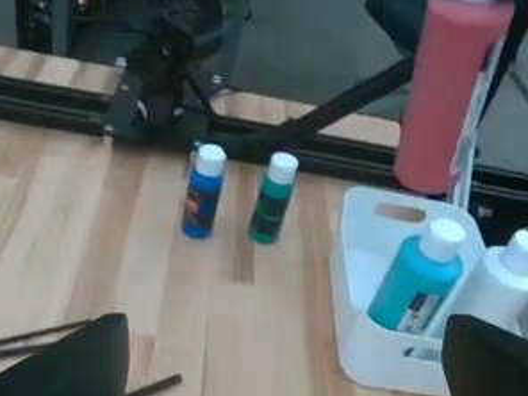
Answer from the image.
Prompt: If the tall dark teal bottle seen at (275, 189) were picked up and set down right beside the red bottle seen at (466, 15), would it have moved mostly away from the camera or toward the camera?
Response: toward the camera

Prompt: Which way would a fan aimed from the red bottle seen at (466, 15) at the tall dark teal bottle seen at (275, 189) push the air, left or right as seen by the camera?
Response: left

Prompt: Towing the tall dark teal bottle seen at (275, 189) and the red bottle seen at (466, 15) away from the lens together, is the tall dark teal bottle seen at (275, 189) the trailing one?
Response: no

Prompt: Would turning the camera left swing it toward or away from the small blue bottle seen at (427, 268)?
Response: away from

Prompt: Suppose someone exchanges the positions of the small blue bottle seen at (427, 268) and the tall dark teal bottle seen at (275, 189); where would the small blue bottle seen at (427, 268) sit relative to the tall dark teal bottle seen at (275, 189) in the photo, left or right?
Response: left

